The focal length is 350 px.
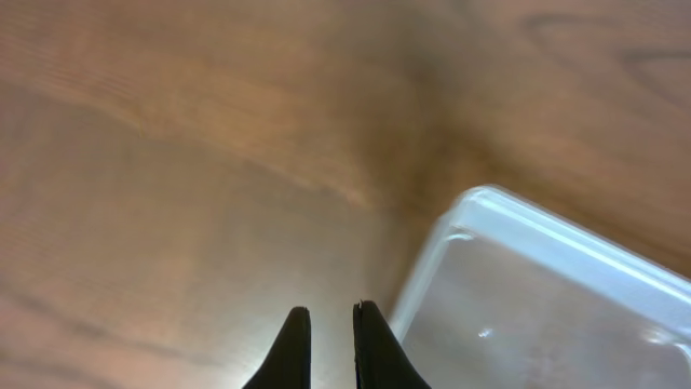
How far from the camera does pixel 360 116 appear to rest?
1.173ft

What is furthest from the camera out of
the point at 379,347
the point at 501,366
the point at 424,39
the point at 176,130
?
the point at 424,39

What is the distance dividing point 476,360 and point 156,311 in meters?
0.299

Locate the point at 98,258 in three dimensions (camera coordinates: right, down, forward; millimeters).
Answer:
(-236, 60, 328)

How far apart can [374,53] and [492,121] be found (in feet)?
0.468

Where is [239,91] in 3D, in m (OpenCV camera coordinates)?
(-0.112, -0.107, 0.360)

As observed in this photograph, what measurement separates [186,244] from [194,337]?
0.280 feet

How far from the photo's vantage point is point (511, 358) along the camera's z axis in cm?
32.1

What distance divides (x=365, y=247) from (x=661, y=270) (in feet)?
0.946

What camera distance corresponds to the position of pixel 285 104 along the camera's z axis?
1.176 feet

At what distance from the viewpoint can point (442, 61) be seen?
370 millimetres

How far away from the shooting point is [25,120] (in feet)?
1.145

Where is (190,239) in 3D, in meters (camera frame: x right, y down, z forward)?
(-0.151, 0.042, 0.333)

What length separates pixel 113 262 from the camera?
328 millimetres

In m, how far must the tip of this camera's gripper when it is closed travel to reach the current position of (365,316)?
0.011

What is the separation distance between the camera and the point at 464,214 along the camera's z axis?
0.343 m

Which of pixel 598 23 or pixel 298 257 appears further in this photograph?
pixel 598 23

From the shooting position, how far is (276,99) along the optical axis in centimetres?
35.9

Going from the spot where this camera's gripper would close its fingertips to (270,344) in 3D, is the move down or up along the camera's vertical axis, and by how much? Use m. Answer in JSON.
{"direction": "down", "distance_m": 0.102}

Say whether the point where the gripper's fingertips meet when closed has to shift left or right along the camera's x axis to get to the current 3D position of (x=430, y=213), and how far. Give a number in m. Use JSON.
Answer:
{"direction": "right", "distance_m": 0.081}

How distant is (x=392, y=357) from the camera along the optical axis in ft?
0.207

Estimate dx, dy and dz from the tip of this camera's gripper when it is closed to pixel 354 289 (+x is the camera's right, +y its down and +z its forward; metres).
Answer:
(0.007, 0.054, 0.234)

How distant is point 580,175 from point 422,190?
162 mm

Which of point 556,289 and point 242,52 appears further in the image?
point 242,52

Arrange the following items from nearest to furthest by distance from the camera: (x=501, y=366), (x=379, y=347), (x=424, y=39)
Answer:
(x=379, y=347), (x=501, y=366), (x=424, y=39)

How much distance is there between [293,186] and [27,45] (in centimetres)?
31.8

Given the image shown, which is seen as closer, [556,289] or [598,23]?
[556,289]
